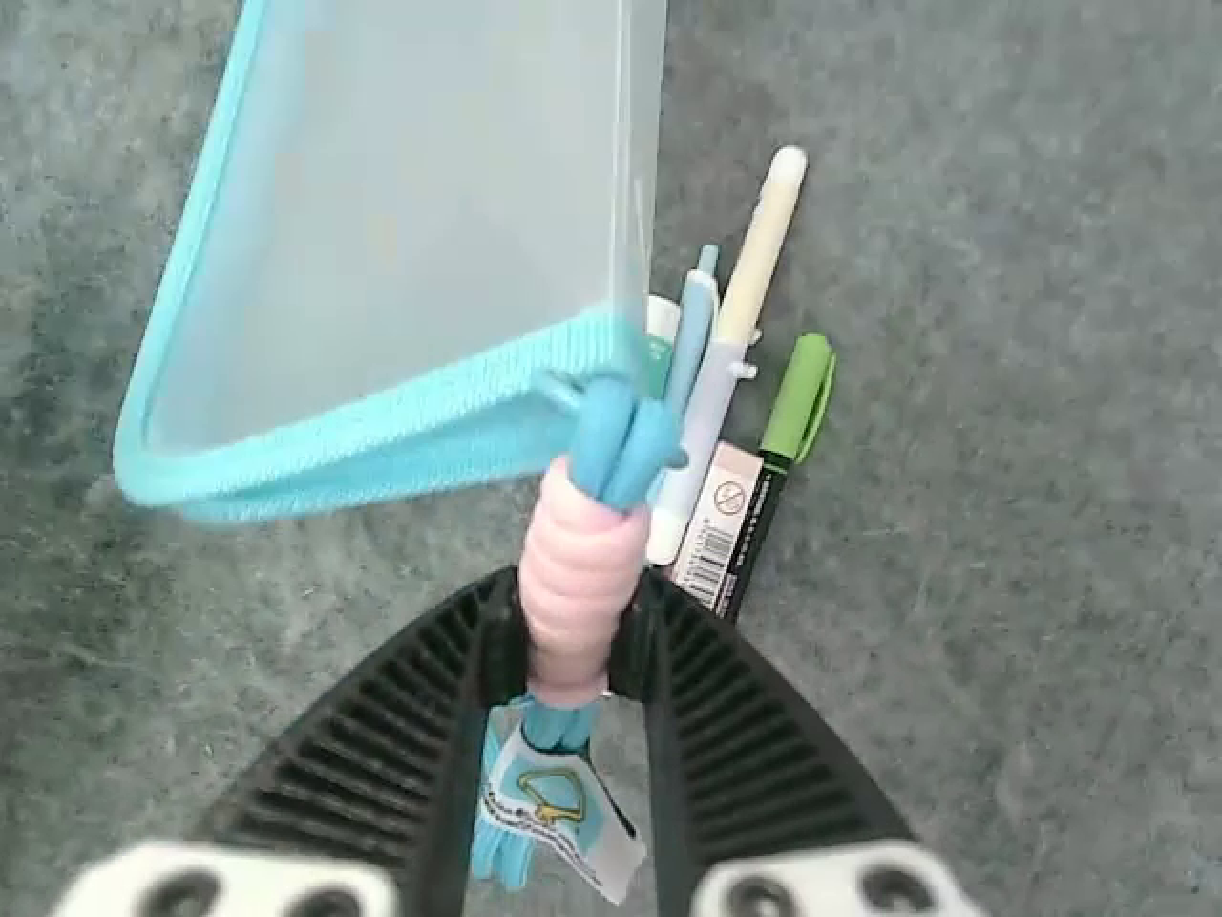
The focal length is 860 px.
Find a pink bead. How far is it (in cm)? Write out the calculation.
Location: (583, 554)
Edges: (519, 569), (629, 603)
Apparent size = √((629 − 519)² + (603 − 569)²) = 115 px
Physical size ≈ 1.6 cm
Depth = focal length × physical size / apparent size = 860 × 1.6 / 115 = 12.0 cm
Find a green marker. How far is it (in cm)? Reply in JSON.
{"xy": [799, 405], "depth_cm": 27.5}
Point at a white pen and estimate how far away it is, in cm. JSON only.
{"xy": [722, 363], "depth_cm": 26.8}
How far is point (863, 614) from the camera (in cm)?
28.4
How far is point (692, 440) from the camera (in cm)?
26.6
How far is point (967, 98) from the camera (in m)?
0.303
